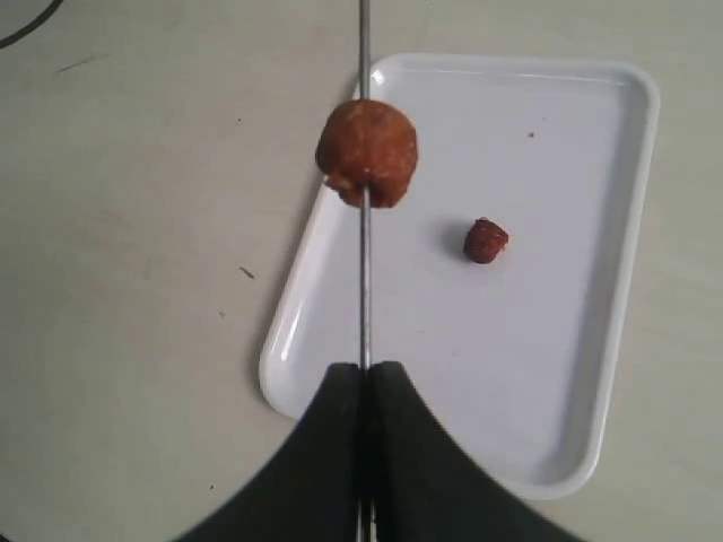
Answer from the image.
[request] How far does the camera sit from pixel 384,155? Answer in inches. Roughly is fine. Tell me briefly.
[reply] Estimated at 4 in.
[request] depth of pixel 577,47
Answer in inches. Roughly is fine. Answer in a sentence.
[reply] That's 15 in.
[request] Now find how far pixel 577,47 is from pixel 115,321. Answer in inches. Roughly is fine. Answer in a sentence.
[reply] I get 14 in.
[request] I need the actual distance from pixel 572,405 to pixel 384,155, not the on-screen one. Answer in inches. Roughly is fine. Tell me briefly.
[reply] About 9 in.
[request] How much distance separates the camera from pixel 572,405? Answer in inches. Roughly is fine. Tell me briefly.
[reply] 11 in.
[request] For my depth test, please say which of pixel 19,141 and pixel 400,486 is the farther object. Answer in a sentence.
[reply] I'd go with pixel 19,141.
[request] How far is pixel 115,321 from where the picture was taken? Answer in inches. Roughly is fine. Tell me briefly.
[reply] About 15 in.
